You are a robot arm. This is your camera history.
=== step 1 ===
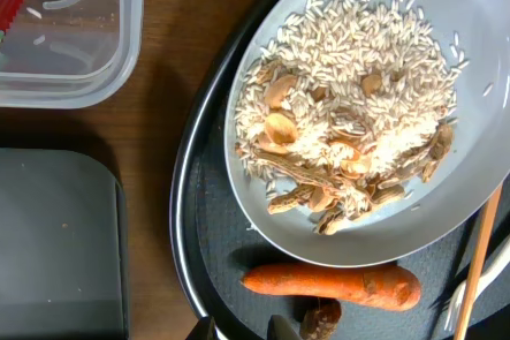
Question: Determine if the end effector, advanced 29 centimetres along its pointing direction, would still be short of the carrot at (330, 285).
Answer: No

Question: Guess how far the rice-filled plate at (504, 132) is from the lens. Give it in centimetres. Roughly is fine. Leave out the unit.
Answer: 23

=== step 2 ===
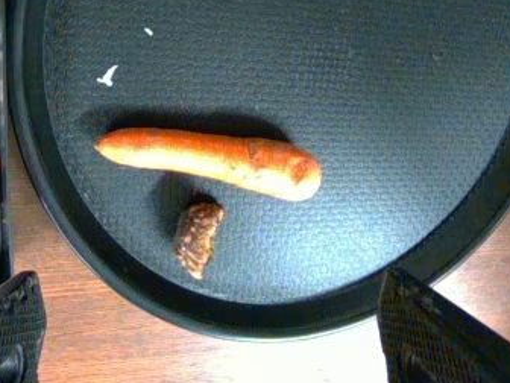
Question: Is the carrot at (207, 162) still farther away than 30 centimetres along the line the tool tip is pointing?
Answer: No

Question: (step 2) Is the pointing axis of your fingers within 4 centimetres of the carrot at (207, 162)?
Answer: No

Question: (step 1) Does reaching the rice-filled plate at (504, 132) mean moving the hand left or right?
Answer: right

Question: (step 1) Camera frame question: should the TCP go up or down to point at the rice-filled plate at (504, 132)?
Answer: up

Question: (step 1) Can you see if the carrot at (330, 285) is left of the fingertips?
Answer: No

